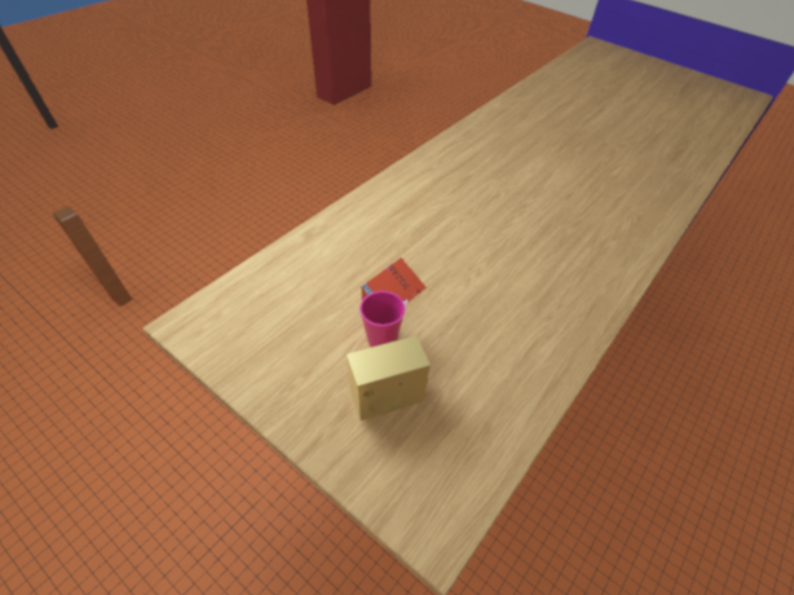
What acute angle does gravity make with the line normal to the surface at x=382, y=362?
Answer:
0 deg
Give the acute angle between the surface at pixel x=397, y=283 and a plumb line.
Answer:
62 deg
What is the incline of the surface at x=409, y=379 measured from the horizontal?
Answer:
90 deg
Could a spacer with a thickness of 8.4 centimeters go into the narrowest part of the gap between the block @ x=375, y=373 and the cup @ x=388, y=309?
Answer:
nope
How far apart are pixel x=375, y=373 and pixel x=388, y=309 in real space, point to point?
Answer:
17.5 centimeters
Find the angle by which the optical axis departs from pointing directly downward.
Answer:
42 deg
